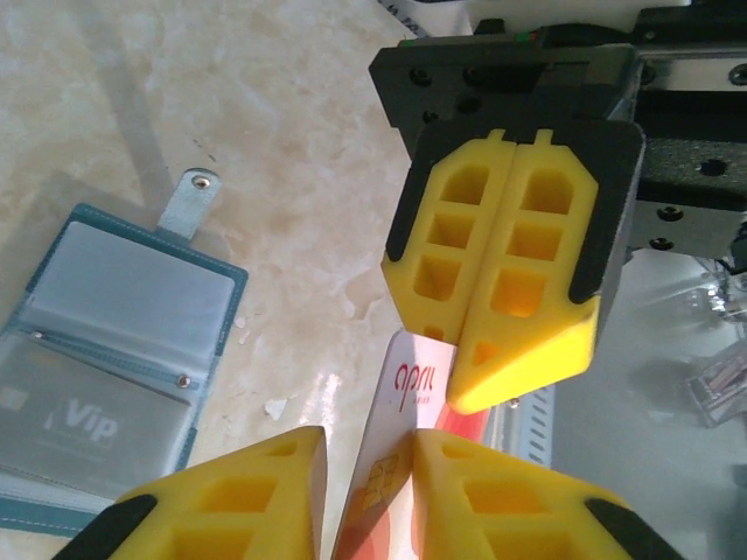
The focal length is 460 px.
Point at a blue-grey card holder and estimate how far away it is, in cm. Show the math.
Pixel: (112, 341)
Edges: (48, 532), (149, 231)
Span in pixels = √((149 − 48)² + (532 − 231)²) = 317 px
Physical span ≈ 15.8 cm
Distance = focal length × physical span ÷ span in pixels = 460 × 15.8 ÷ 317 = 22.9 cm
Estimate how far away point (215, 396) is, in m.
0.26
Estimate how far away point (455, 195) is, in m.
0.12
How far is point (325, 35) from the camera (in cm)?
44.2
